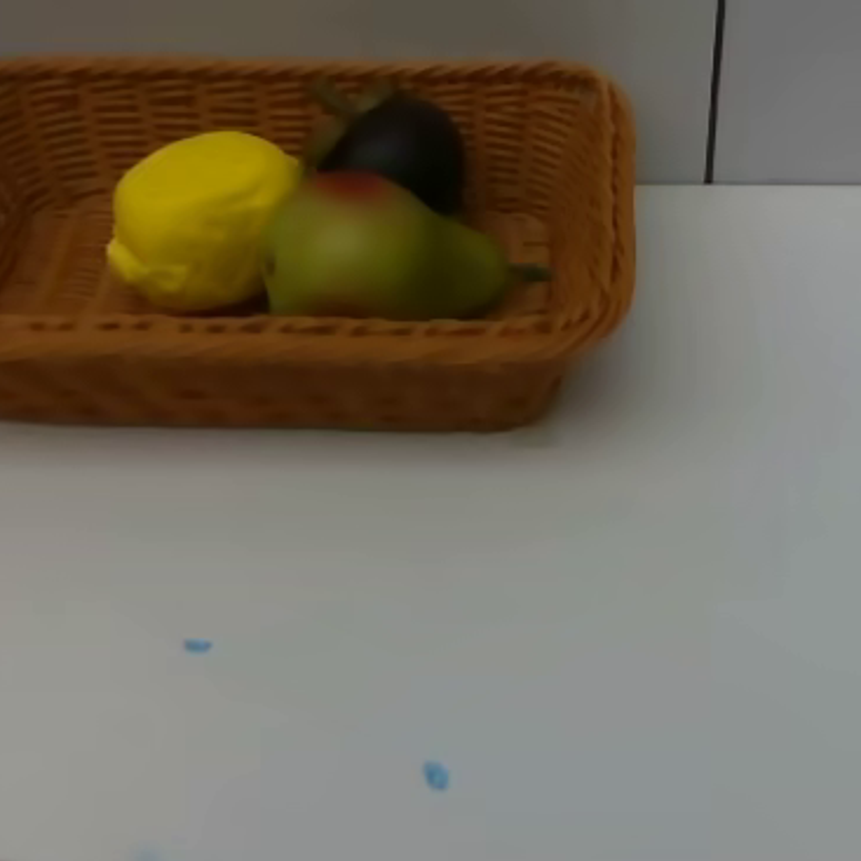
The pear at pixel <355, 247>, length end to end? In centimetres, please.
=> 9.4 cm.
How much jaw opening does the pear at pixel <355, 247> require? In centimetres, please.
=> 4.9 cm.
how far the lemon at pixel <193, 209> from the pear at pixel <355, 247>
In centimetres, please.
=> 7.1 cm.
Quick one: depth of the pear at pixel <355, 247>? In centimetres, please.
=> 50.8 cm.
